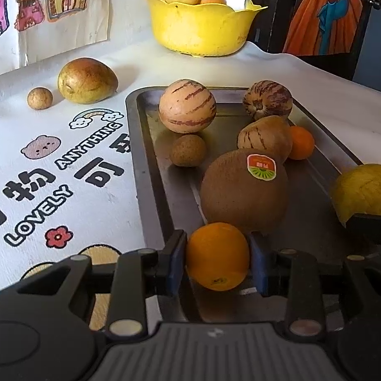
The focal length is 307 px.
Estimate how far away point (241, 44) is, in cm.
50.7
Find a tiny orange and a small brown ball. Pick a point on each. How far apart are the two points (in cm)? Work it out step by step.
Tiny orange: pixel (302, 143), depth ~ 27.0 cm
Small brown ball: pixel (39, 98), depth ~ 28.6 cm
Gap in the image plane ~ 27.3 cm
Depth gap = 28.6 - 27.0 = 1.6 cm
Straight-line distance = sqrt(gap in the image plane**2 + depth gap**2) = sqrt(27.3**2 + 1.6**2) = 27.3 cm
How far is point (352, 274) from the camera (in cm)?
8.2
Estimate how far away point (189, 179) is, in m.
0.239
